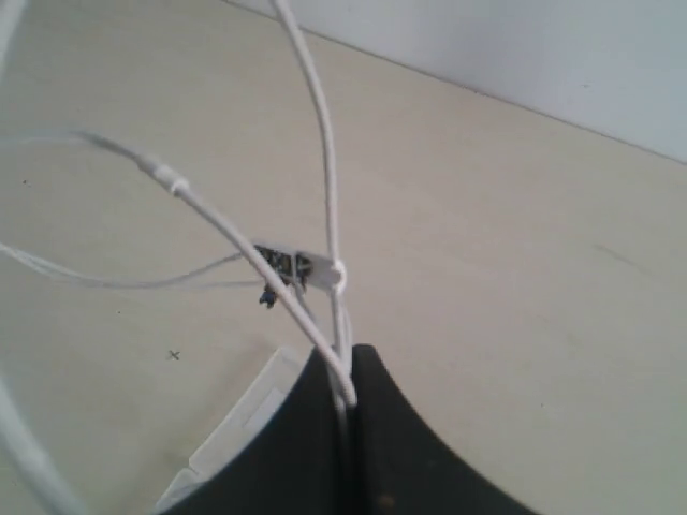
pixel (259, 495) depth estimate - 6.4 centimetres
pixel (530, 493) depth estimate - 32.3 centimetres
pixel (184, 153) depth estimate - 48.2 centimetres
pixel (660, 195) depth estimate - 47.4 centimetres
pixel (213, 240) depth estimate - 42.6 centimetres
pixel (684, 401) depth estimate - 36.2 centimetres
